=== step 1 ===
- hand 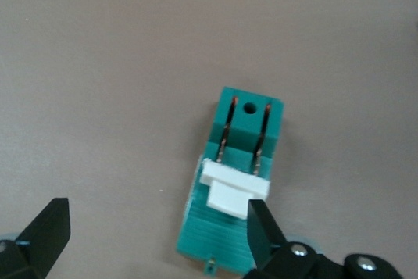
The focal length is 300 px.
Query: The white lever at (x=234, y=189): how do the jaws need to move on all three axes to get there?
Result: right 42 millimetres, up 13 millimetres, forward 6 millimetres
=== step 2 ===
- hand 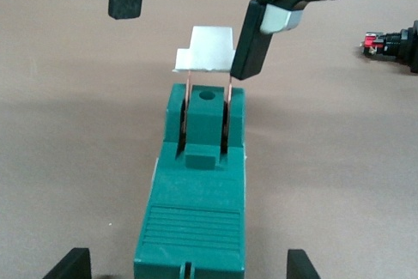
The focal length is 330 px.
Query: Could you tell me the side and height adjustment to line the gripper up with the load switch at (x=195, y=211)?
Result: right 4 millimetres, up 34 millimetres
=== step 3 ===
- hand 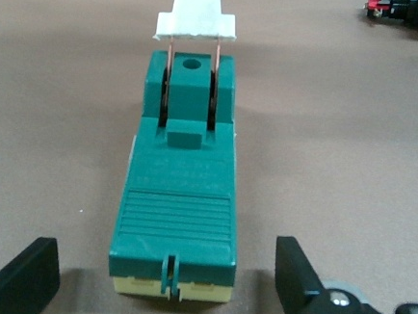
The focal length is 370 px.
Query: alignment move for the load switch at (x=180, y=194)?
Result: right 7 millimetres, up 35 millimetres
